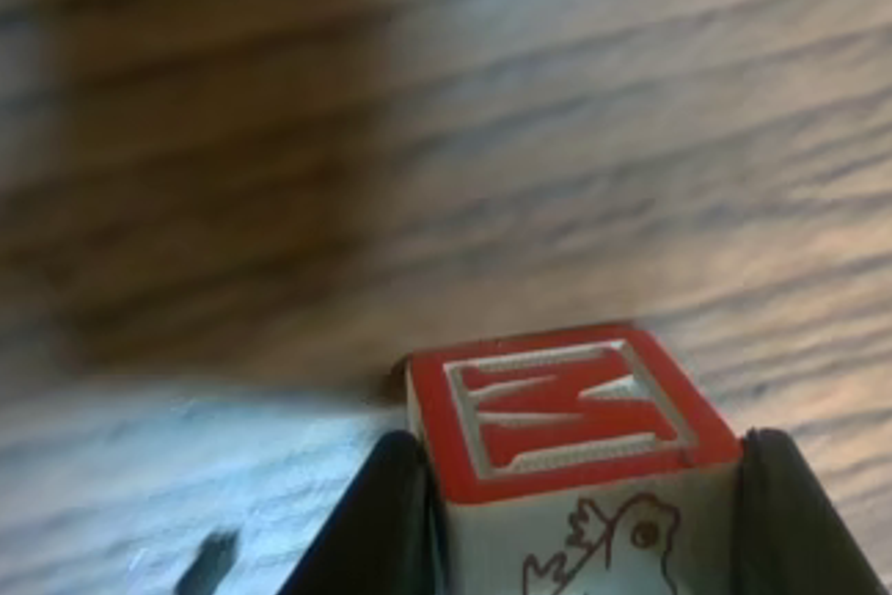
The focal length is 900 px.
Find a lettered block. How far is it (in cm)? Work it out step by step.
Position in the image: (582, 450)
Edge pixels: (441, 493), (733, 493)
Span in the image = 733 - 441 = 292 px
Actual span ≈ 2.7 cm
Distance from the camera = focal length · actual span / span in the image = 900 · 2.7 / 292 = 8.3 cm
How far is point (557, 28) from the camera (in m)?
0.102
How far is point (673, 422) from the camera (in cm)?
9.0
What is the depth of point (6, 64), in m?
0.085
